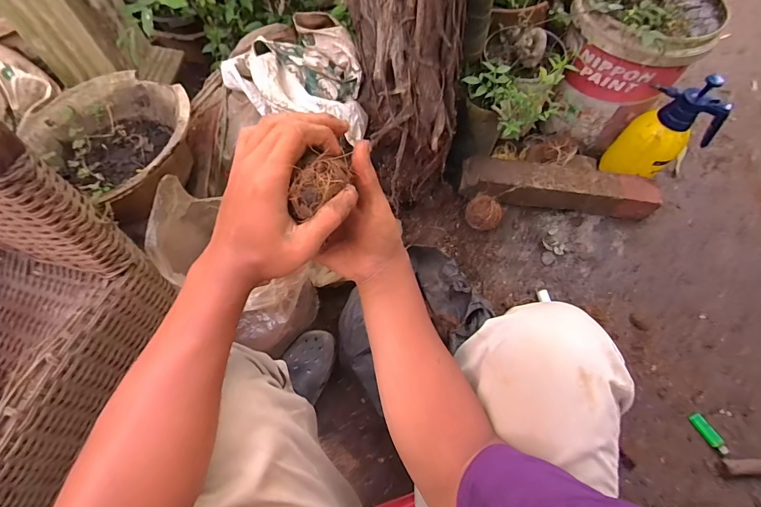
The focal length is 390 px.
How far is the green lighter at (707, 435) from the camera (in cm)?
79.0
